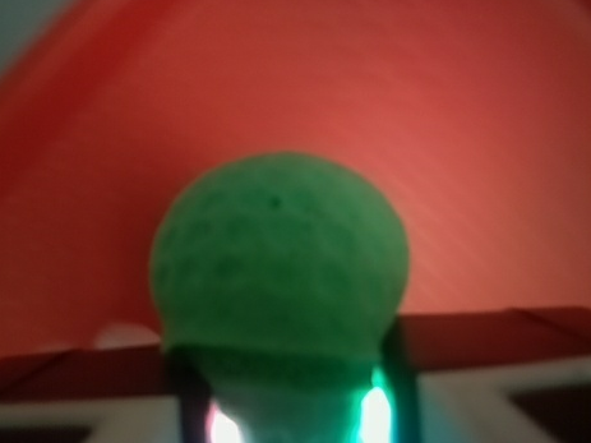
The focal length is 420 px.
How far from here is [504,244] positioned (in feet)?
0.412

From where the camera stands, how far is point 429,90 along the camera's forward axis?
12.4 cm

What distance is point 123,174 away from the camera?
12.4 centimetres

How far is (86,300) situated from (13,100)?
0.065m

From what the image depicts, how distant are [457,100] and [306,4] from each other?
0.053 meters

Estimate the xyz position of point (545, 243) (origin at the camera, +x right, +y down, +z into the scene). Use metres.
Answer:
(0.077, 0.007, 0.126)

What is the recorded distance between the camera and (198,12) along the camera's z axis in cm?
12.3

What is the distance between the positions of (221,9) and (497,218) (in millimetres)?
103

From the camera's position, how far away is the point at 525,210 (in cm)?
12.5

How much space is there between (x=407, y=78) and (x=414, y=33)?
0.014m

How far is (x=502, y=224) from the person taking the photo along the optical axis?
0.125 metres

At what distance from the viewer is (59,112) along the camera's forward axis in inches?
4.86

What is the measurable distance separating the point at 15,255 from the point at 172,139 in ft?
0.196

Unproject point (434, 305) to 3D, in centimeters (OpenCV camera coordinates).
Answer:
(4.2, 2.5, 12.6)

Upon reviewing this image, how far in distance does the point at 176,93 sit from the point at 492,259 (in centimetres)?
10.6

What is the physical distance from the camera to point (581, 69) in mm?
125

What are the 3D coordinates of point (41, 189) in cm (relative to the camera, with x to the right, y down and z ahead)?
(-7.6, -1.0, 12.4)

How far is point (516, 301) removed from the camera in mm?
126
